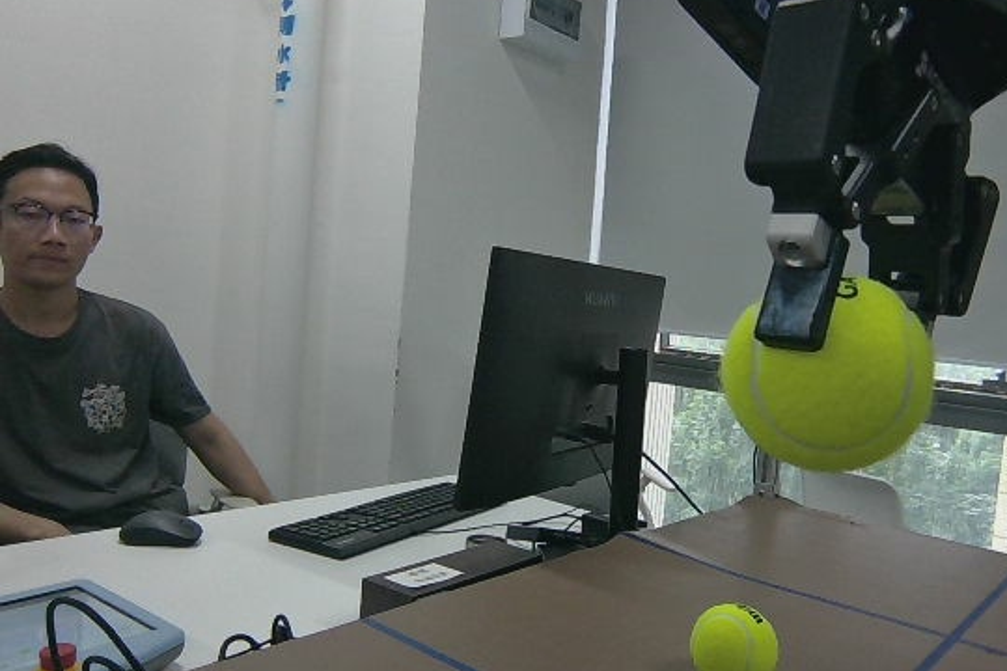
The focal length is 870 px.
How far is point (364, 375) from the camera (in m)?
2.459
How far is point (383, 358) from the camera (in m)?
2.418
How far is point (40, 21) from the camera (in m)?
2.171
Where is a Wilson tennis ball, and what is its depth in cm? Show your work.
Location: (731, 643)
Edge pixels: (690, 648), (778, 648)
Size in the image = 778 − 690 = 88 px
True size ≈ 6.8 cm
Distance = focal length × true size ÷ size in the image = 870 × 6.8 ÷ 88 = 67.2 cm
